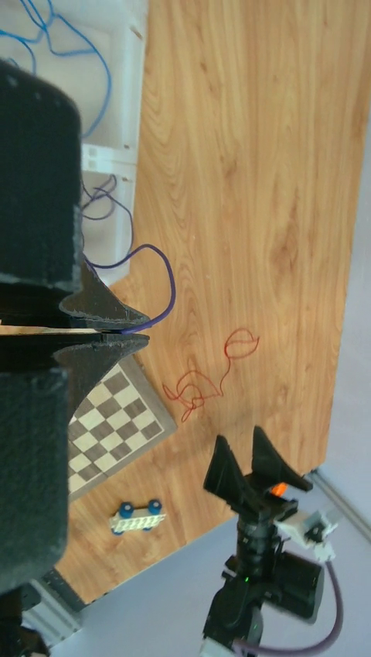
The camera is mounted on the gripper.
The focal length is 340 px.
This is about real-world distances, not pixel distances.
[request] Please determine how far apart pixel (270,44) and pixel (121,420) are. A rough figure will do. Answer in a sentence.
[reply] Measured in 3D, the distance from pixel (270,44) to pixel (121,420) is 529 mm.
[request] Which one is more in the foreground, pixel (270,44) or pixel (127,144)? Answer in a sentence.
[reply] Of pixel (270,44) and pixel (127,144), the shallower in depth is pixel (127,144).
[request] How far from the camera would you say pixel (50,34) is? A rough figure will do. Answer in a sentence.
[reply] Pixel (50,34) sits 300 mm from the camera.
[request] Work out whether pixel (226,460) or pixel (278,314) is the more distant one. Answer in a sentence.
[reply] Given pixel (226,460) and pixel (278,314), the farther one from the lens is pixel (278,314).
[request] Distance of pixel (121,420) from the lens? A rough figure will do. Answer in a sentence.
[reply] Pixel (121,420) is at a depth of 518 mm.
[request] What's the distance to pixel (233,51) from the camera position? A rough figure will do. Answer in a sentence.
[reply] Seen from the camera, pixel (233,51) lies at a depth of 373 mm.
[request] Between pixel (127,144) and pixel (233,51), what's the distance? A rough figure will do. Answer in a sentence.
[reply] The distance from pixel (127,144) to pixel (233,51) is 177 mm.
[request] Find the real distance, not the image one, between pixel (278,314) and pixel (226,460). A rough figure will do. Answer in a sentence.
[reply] A string stretched from pixel (278,314) to pixel (226,460) would measure 269 mm.
